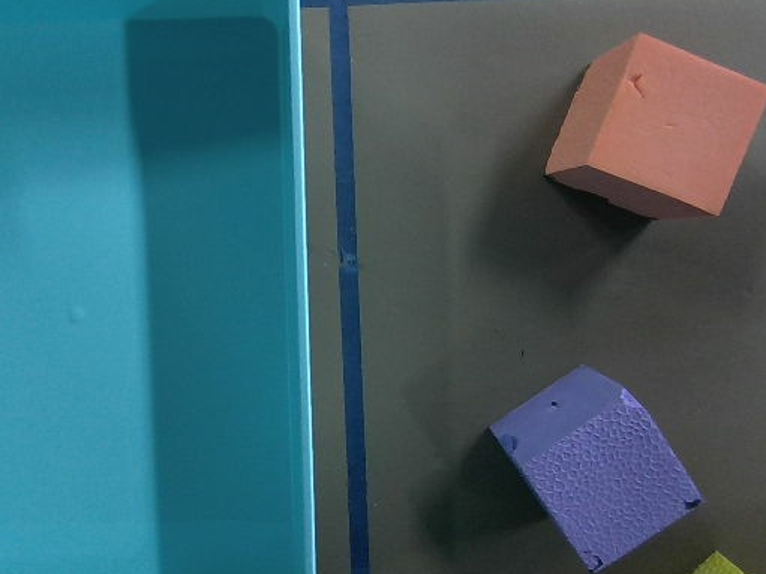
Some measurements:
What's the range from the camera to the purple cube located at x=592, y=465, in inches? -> 12.1 in.
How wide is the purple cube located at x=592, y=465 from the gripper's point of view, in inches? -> 2.4 in.
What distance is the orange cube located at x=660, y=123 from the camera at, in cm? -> 29.9 cm.
